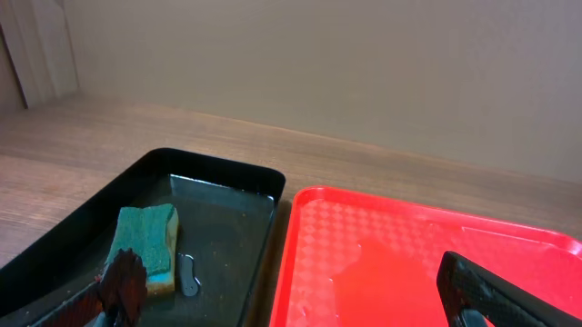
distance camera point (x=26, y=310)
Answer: 60 millimeters.
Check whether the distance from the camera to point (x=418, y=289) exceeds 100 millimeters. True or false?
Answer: True.
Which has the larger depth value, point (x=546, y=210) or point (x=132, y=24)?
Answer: Point (x=132, y=24).
